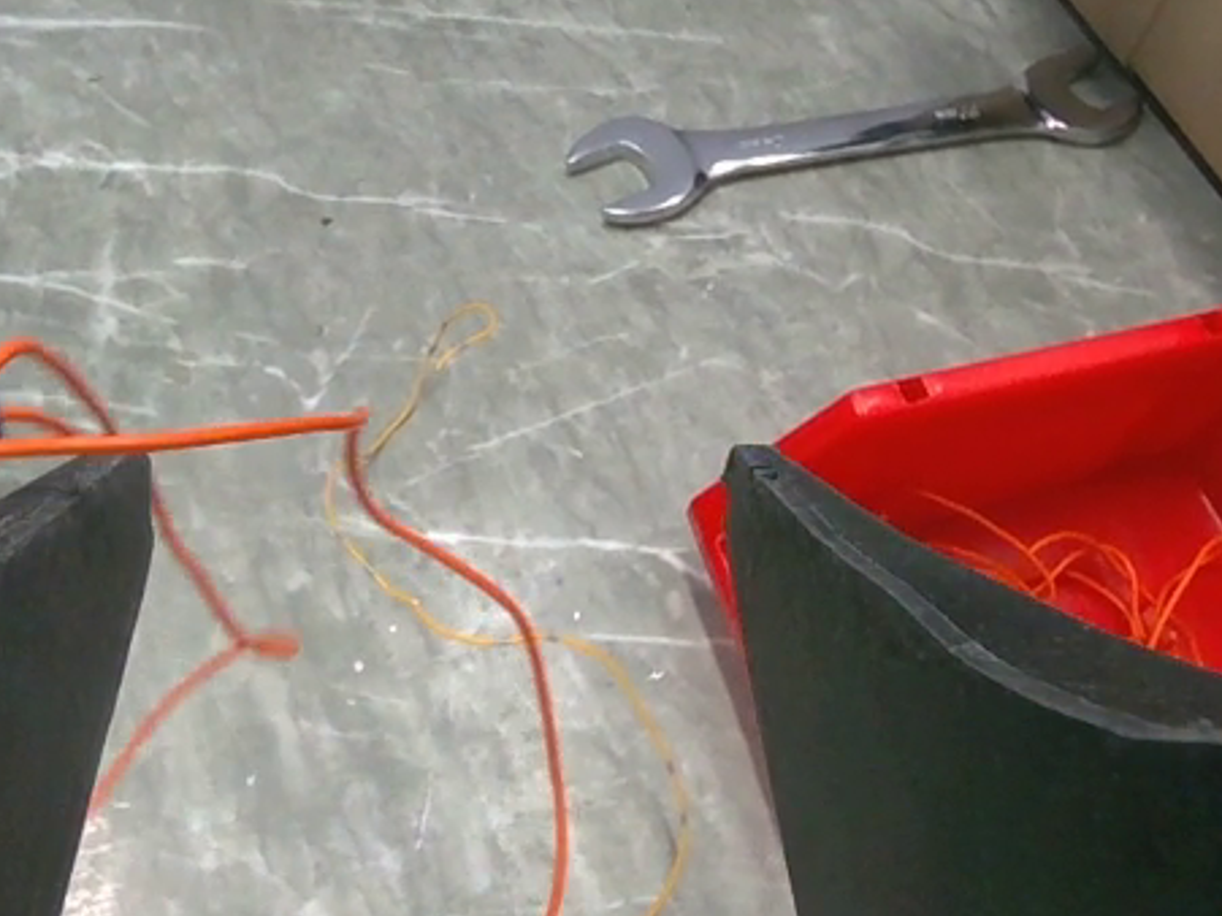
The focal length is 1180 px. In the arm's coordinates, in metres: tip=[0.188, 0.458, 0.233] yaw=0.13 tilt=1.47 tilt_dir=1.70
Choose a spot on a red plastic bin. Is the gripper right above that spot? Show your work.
Red plastic bin: at (1152, 437)
Where the gripper would land: (482, 835)
Gap right in the image ≈ 0.209 m
Gap up in the image ≈ 0.107 m
Image right, in the arm's axes = (cos(yaw), sin(yaw)) = (cos(0.13), sin(0.13)) = (0.992, 0.130)
Image up, in the arm's axes = (-sin(yaw), cos(yaw)) = (-0.130, 0.992)
Move = gap right · image right + gap up · image up = 0.209 · (0.992, 0.130) + 0.107 · (-0.130, 0.992) = (0.193, 0.133) m
Goal = tip + move = (0.188, 0.458) + (0.193, 0.133) = (0.381, 0.591) m
Length of the move = √(0.193² + 0.133²) = 0.234 m
Lined up (within 0.02 m)? 0.234 ≥ 0.02, so no
